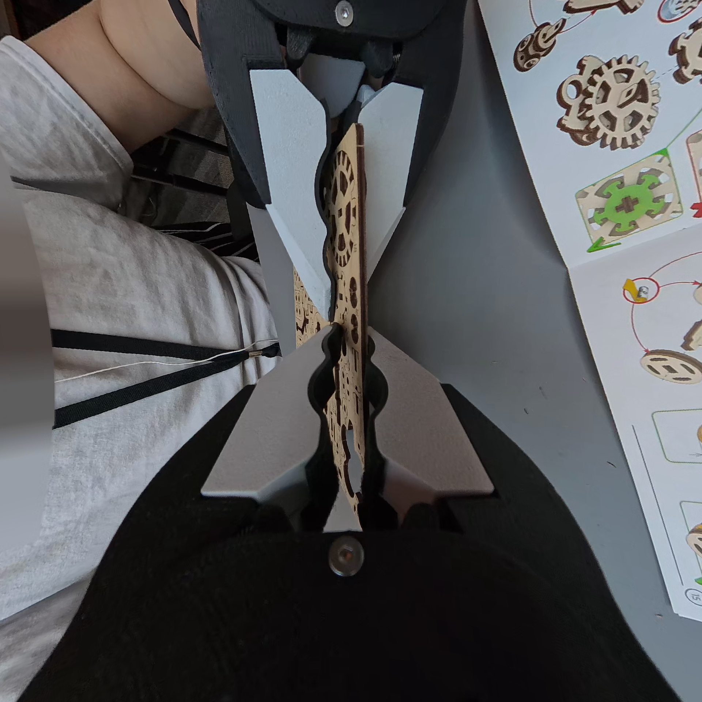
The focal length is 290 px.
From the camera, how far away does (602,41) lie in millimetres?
103

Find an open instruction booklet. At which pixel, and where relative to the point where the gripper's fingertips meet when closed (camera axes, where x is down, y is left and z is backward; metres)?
(623, 235), offset (-0.032, -0.107, 0.039)

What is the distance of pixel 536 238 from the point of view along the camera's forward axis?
138 millimetres

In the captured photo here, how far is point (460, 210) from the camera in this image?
159mm

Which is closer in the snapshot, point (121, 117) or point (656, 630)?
point (656, 630)

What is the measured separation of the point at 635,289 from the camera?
4.54 inches

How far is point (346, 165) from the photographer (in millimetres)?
112

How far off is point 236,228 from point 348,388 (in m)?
0.501

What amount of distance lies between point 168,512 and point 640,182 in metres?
0.172

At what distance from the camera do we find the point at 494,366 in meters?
0.160

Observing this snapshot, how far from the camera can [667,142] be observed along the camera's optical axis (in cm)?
9.7

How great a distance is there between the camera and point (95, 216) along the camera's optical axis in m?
0.275

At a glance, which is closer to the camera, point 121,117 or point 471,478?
point 471,478

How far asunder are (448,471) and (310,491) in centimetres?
3.4

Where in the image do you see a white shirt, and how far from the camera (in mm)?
(133,304), 277 mm

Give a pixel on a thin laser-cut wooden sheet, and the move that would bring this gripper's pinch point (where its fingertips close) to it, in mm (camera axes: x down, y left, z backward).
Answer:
[347, 212], offset (-41, 0, 37)

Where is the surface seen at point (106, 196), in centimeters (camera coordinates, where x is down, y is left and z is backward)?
(-16.2, 25.7, -30.9)

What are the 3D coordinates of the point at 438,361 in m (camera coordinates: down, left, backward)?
(0.007, -0.054, -0.183)

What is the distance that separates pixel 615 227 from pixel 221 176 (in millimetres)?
1975

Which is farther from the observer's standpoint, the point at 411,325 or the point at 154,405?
the point at 154,405
